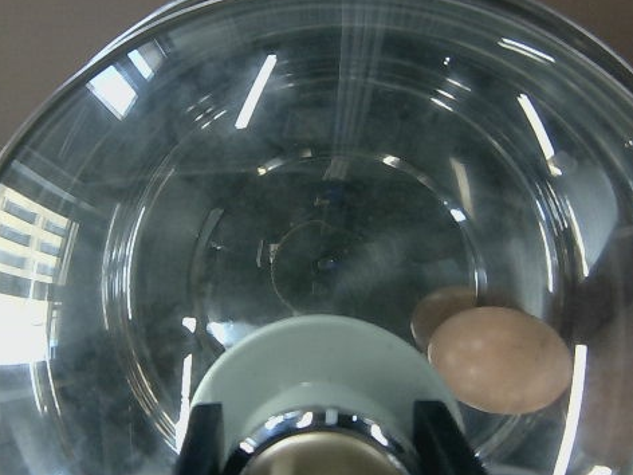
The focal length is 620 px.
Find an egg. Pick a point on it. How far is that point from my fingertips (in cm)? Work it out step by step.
Where the fingertips would meet: at (317, 437), depth ~ 16.0 cm
Egg: at (500, 358), depth ~ 24.2 cm
Forward = object depth - fingertip depth = 24.2 - 16.0 = 8.2 cm
Right of the fingertips ~ 7.7 cm
Down from the fingertips ~ 0.1 cm
Straight-line distance = sqrt(forward**2 + right**2 + down**2) = sqrt(8.2**2 + 7.7**2 + 0.1**2) = 11.2 cm
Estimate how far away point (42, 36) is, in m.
0.323
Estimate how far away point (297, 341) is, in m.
0.150
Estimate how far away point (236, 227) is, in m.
0.270
